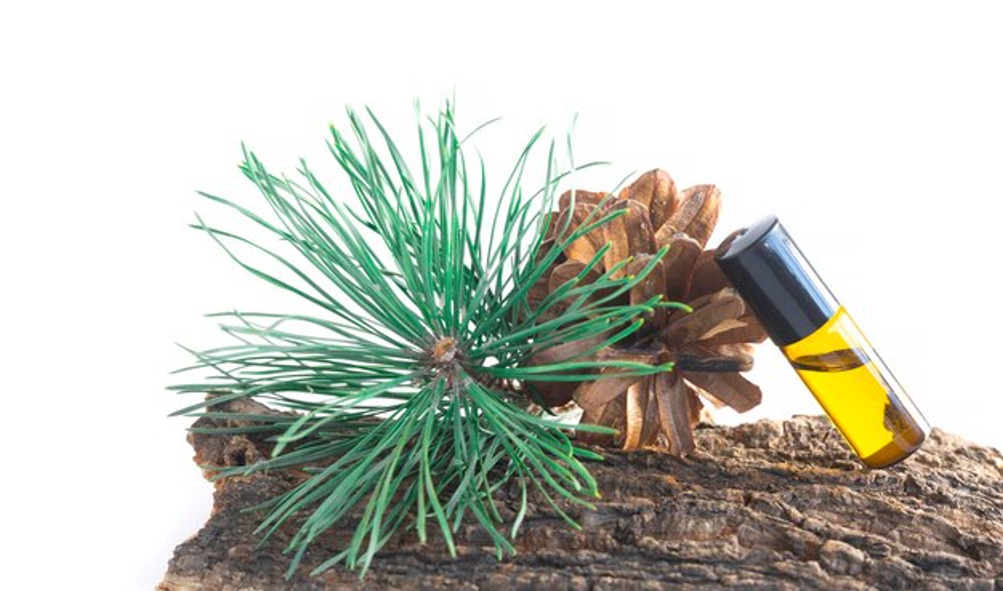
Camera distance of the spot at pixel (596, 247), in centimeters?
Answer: 43.8 centimeters
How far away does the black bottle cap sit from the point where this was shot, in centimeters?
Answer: 42.7 centimeters
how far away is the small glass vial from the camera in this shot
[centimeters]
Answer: 43.4 centimeters
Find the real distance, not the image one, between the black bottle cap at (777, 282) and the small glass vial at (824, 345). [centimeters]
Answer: 2.2 centimeters
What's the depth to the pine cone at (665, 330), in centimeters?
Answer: 43.8 centimeters
